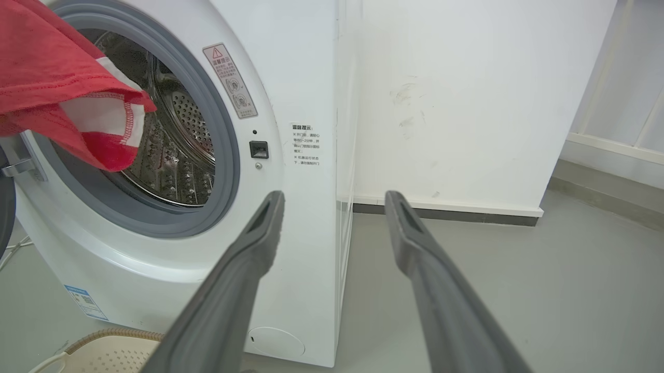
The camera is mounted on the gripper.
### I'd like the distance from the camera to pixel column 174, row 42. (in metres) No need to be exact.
Looks like 0.28 m.

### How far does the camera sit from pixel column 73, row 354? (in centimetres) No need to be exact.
It's about 41 cm away.

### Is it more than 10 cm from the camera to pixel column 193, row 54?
Yes.

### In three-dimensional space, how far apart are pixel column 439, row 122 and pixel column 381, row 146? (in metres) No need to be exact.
I'd say 0.20 m.

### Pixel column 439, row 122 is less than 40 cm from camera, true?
No.

